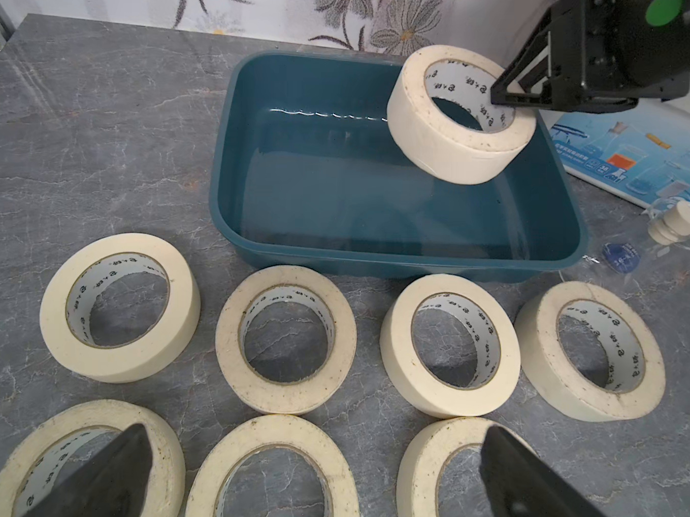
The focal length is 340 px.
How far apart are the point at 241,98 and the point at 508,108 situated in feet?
0.864

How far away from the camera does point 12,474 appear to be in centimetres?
20.4

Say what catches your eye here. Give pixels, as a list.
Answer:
- blue box (343, 259)

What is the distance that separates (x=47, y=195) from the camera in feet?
1.066

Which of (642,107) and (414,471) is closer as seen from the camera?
(414,471)

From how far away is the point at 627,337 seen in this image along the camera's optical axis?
352 millimetres

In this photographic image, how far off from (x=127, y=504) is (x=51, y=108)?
18.65 inches

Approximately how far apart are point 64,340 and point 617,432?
480 millimetres

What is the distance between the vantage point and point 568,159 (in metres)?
0.471

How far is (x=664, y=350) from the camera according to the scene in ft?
1.277

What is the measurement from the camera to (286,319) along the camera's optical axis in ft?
1.044

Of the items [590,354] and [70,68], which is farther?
[70,68]

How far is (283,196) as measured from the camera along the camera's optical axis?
373 mm

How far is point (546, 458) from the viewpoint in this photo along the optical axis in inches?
12.41

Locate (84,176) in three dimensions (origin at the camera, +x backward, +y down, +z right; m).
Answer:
(-0.342, -0.085, -0.286)

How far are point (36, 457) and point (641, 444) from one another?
490 millimetres

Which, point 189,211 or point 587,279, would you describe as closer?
point 189,211

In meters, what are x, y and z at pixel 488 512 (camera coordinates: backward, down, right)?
(-0.287, 0.189, 0.111)
